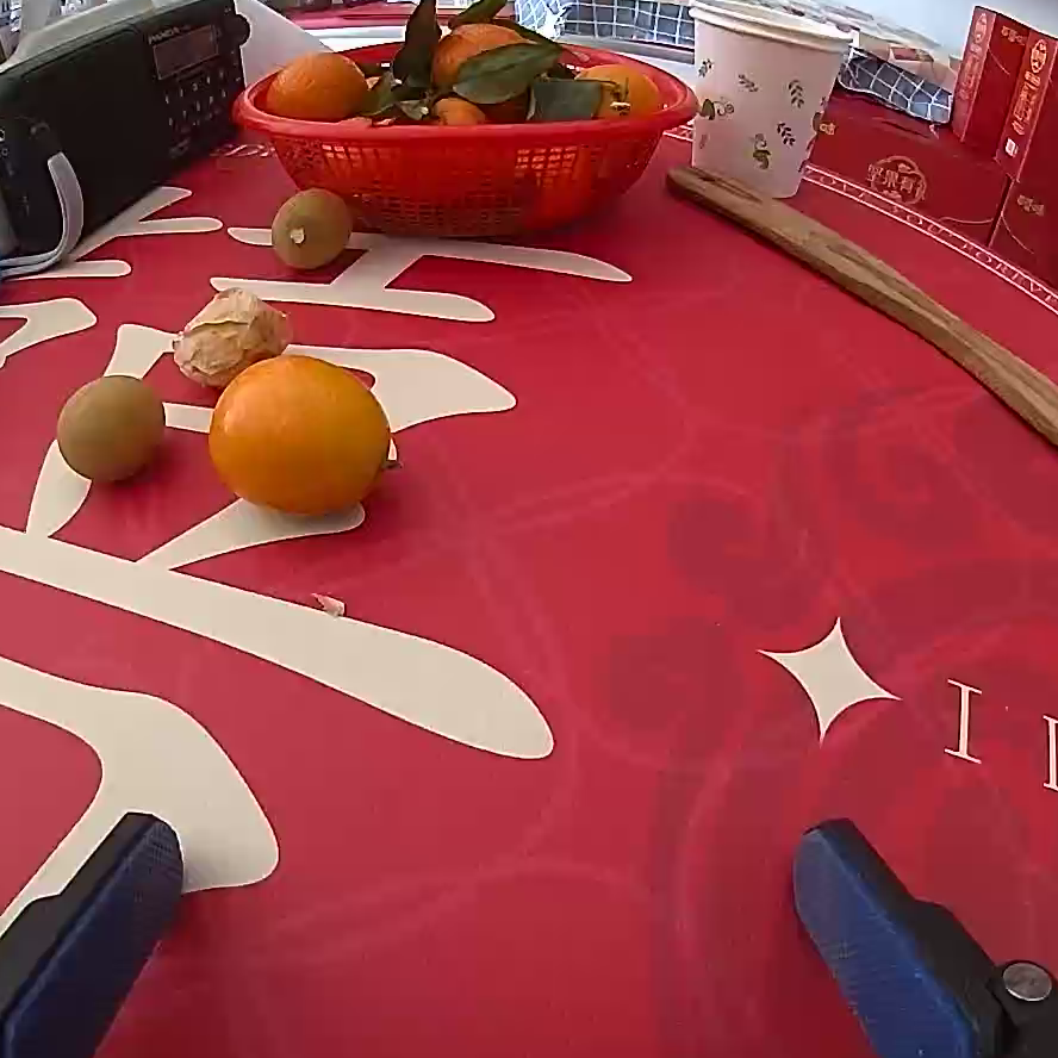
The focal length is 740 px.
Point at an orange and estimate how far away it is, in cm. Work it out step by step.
Location: (300, 439)
Opposite edges: (280, 510), (319, 360)
Size in the image = √((319 - 280)² + (510 - 360)²) = 155 px
Real size ≈ 3.1 cm
Depth = focal length × real size / size in the image = 740 × 3.1 / 155 = 14.8 cm
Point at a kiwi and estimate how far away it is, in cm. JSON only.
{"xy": [109, 433], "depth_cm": 14.8}
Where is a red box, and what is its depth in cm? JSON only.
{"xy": [903, 159], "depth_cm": 89.3}
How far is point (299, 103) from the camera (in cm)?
20.8
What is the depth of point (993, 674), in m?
0.131
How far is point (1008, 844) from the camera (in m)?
0.109
